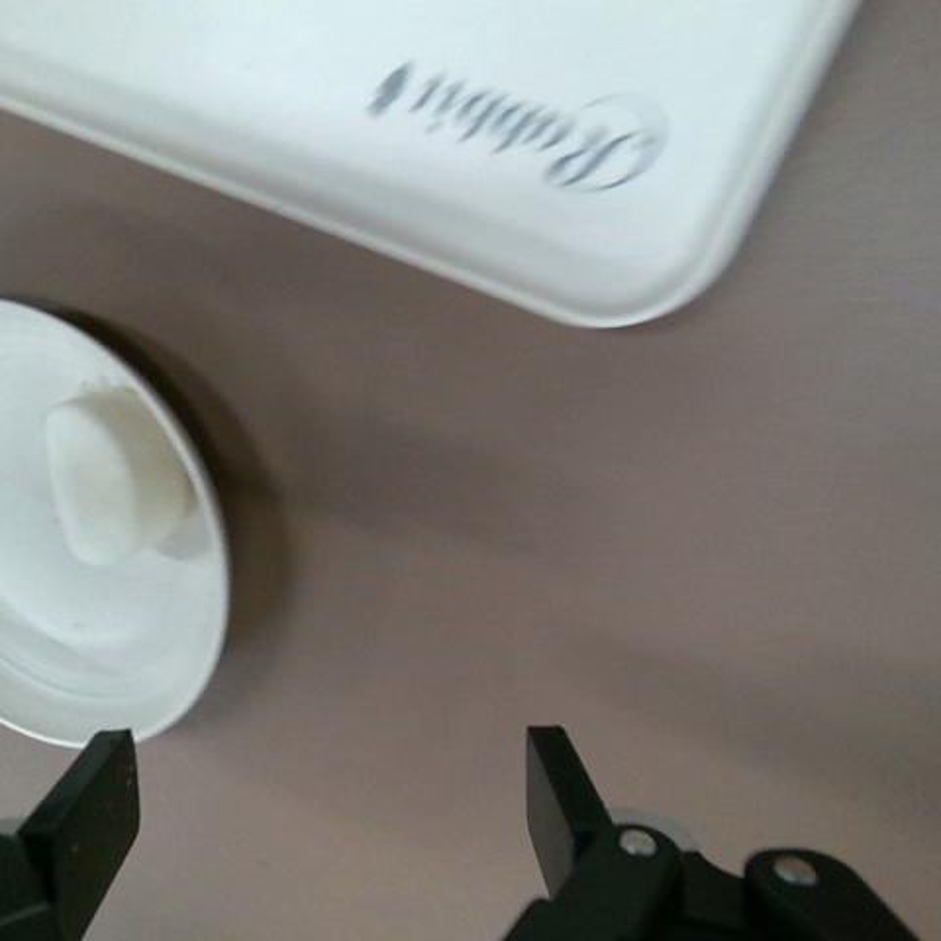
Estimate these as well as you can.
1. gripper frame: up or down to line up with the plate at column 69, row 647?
down
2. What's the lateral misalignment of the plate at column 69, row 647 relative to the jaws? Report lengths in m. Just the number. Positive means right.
-0.133
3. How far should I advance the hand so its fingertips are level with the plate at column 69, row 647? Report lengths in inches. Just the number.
7.4
